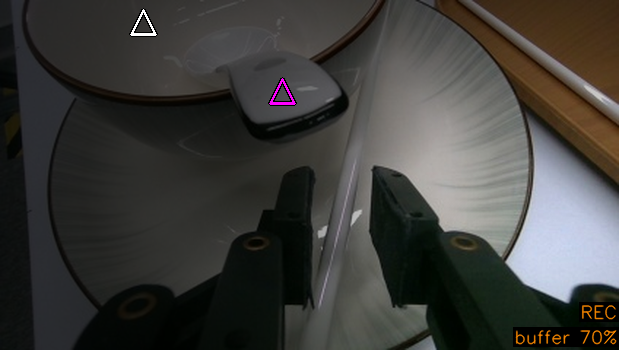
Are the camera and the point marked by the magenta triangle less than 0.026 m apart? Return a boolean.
False

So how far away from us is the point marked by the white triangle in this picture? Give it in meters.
0.127 m.

